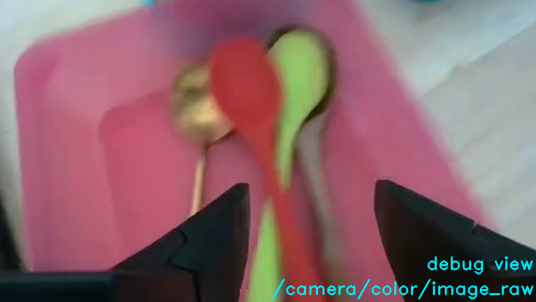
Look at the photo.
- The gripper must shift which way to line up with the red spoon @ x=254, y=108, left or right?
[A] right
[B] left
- [B]
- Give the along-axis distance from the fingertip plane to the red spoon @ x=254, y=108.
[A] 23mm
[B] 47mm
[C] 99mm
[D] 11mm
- [C]
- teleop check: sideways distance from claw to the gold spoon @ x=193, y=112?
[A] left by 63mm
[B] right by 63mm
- [A]
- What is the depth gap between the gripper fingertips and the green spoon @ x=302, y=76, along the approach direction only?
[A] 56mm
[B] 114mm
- [B]
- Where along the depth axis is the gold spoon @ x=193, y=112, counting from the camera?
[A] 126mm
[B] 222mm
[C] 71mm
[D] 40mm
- [B]
